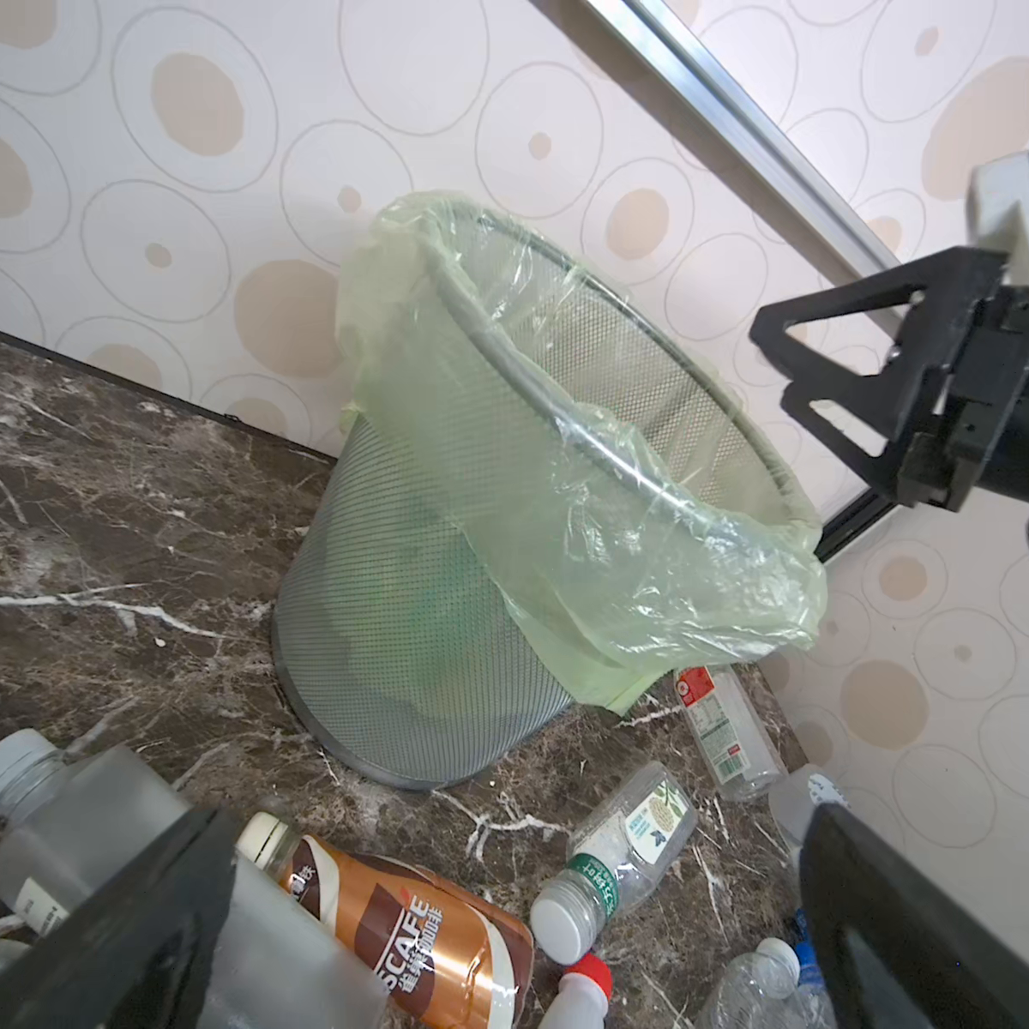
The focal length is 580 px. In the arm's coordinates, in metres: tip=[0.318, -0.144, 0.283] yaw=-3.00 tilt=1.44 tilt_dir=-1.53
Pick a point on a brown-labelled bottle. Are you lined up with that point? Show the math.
Brown-labelled bottle: pixel (409, 925)
Where the gripper would land, going straight down: below the image
Error right in the image ≈ 0.090 m
Error up in the image ≈ 0.075 m
Image right, in the arm's axes = (cos(yaw), sin(yaw)) = (cos(-3.00), sin(-3.00)) = (-0.990, -0.141)
Image up, in the arm's axes = (-sin(yaw), cos(yaw)) = (0.141, -0.990)
Move = error right × image right + error up × image up = 0.090 × (-0.990, -0.141) + 0.075 × (0.141, -0.990) = (-0.079, -0.087) m
Target = tip + move = (0.318, -0.144) + (-0.079, -0.087) = (0.239, -0.231) m
Distance to move = √((-0.079)² + (-0.087)²) = 0.118 m
Lined up (within 0.02 m)? 0.118 ≥ 0.02, so no
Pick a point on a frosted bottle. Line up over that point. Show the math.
Frosted bottle: pixel (80, 821)
Where the gripper would land, going straight down: below the image
Error right in the image ≈ -0.066 m
Error up in the image ≈ 0.080 m
Image right, in the arm's axes = (cos(yaw), sin(yaw)) = (cos(-3.00), sin(-3.00)) = (-0.990, -0.141)
Image up, in the arm's axes = (-sin(yaw), cos(yaw)) = (0.141, -0.990)
Move = error right × image right + error up × image up = -0.066 × (-0.990, -0.141) + 0.080 × (0.141, -0.990) = (0.077, -0.070) m
Target = tip + move = (0.318, -0.144) + (0.077, -0.070) = (0.395, -0.214) m
Distance to move = √(0.077² + (-0.070)²) = 0.104 m
Lined up already (within 0.02 m)? 0.104 ≥ 0.02, so no
